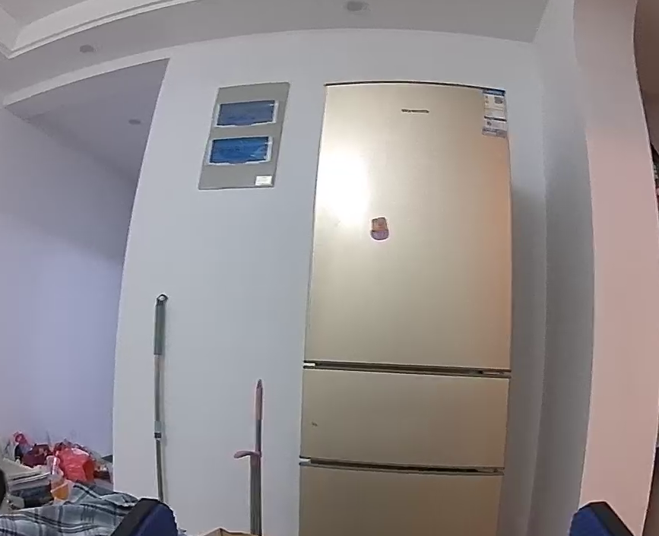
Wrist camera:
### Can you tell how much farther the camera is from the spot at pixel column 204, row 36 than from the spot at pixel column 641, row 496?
My estimate is 1.07 metres.

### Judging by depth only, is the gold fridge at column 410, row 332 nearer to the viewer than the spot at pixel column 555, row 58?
Yep

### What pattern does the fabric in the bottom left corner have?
It has a plaid pattern of crossing stripes.

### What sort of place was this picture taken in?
It looks like the inside of a home, with pale walls and a refrigerator standing in a recess.

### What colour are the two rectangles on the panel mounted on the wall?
Blue

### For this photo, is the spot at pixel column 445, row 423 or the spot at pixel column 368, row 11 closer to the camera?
The nearer one is the spot at pixel column 445, row 423.

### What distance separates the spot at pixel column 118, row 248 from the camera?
Its depth is about 3.64 metres.

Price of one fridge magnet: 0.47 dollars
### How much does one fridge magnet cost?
One fridge magnet costs 0.47 dollars.

